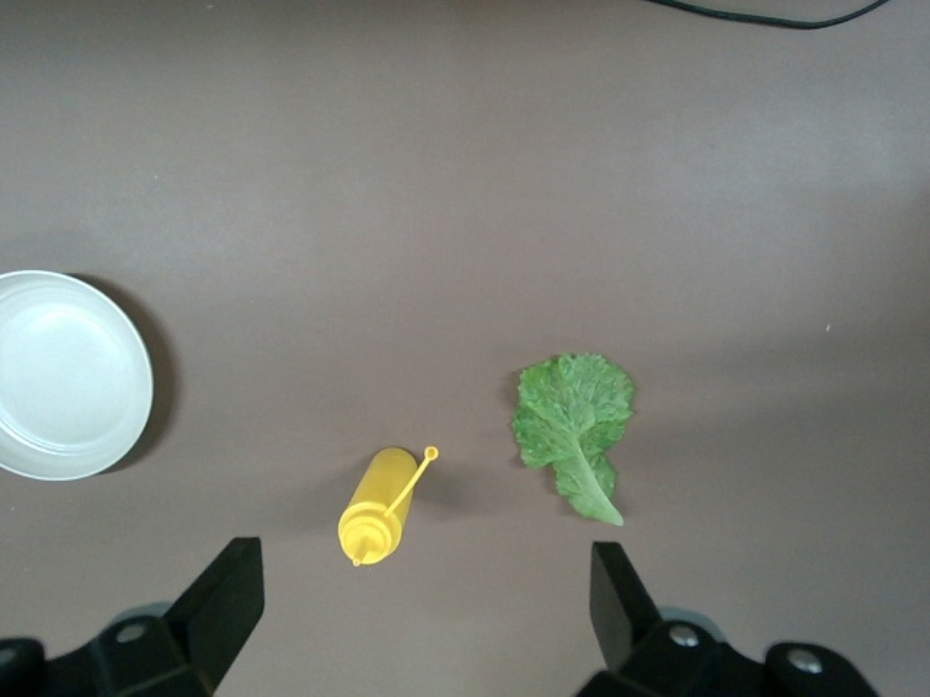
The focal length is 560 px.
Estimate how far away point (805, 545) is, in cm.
57.1
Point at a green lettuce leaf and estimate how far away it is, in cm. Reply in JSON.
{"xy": [573, 414], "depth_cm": 53.0}
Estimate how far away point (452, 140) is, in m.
0.512
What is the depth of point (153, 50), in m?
0.499
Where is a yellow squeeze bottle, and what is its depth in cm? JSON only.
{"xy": [372, 522], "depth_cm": 40.9}
